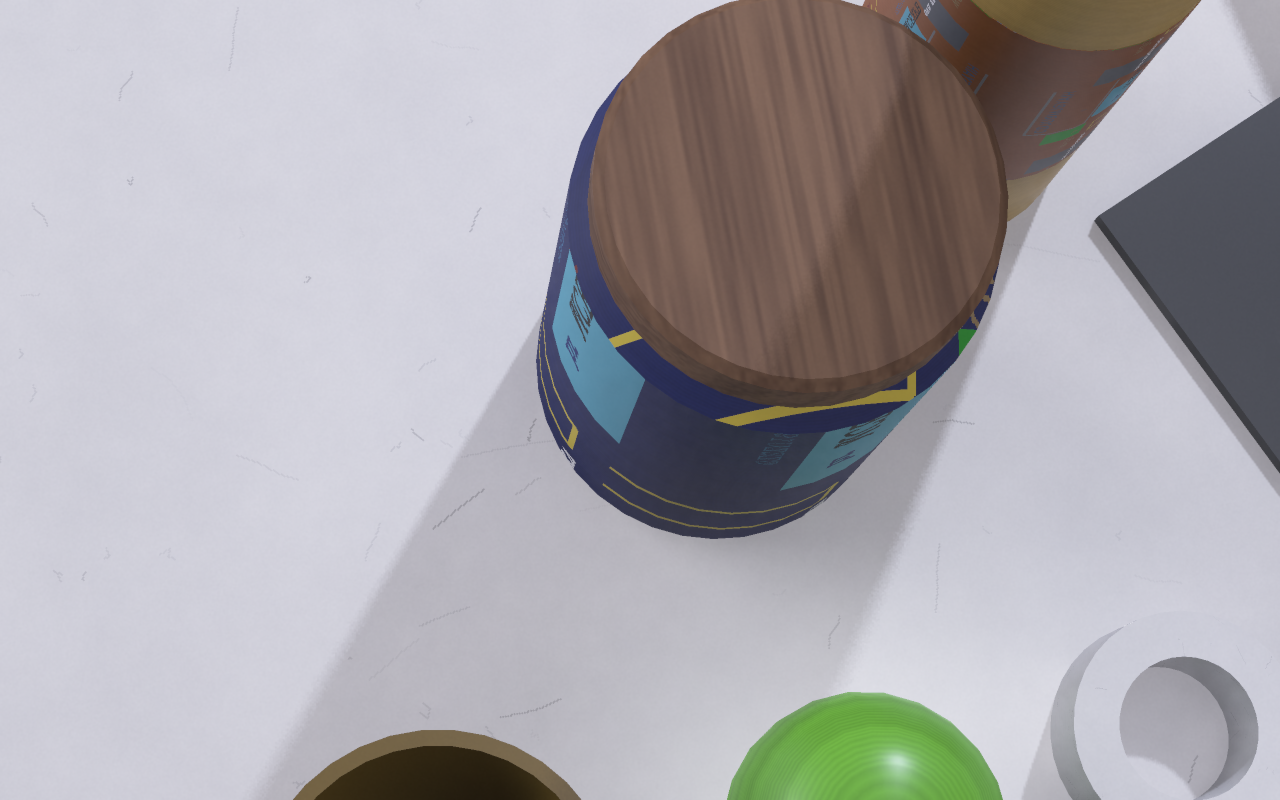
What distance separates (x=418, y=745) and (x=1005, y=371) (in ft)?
0.622

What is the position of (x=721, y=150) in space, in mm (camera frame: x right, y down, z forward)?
(15, -45, 399)

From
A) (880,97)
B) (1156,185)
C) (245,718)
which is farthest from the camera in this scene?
(1156,185)

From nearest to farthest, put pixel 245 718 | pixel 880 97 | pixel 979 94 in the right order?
1. pixel 880 97
2. pixel 979 94
3. pixel 245 718

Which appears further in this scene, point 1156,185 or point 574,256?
point 1156,185

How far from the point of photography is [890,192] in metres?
0.400

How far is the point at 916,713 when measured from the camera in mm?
468

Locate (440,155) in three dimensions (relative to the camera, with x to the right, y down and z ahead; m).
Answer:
(-0.048, -0.058, 0.533)

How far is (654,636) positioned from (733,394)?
124 millimetres

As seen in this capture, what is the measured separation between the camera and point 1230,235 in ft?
1.785

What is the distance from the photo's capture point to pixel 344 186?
0.529m

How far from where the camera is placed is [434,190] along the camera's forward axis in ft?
1.743

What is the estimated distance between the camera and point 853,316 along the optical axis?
1.292 ft

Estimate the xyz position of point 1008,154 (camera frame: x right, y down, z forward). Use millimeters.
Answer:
(80, -53, 486)

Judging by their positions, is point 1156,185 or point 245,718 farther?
point 1156,185

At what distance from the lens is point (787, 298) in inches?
15.48

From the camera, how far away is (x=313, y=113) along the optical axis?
20.98 inches

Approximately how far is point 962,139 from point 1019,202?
0.127 m

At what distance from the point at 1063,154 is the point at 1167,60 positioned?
0.077 metres

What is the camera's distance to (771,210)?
1.302ft

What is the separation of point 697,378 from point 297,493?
0.472 feet

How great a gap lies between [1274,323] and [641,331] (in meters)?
0.208

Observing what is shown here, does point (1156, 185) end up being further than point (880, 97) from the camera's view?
Yes
